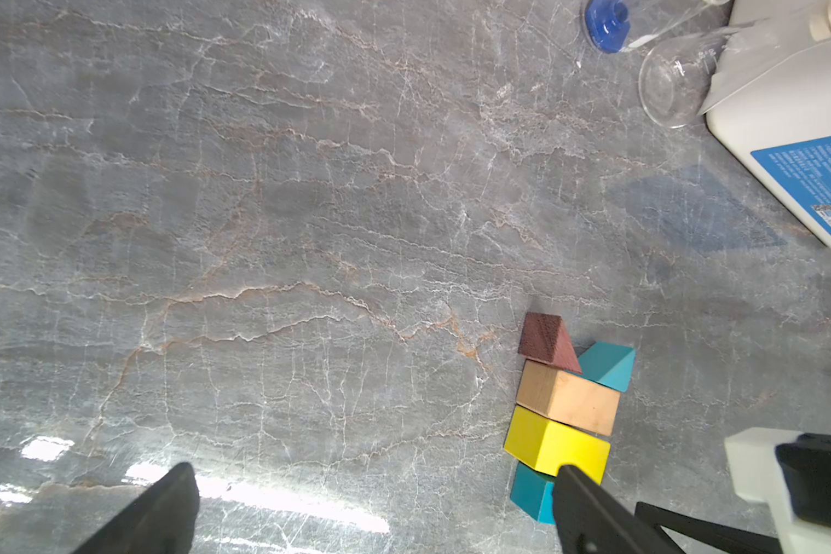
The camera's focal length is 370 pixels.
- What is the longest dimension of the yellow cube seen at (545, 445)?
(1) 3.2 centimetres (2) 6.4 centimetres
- 2
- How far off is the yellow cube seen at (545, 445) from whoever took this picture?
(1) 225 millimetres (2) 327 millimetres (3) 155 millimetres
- 1
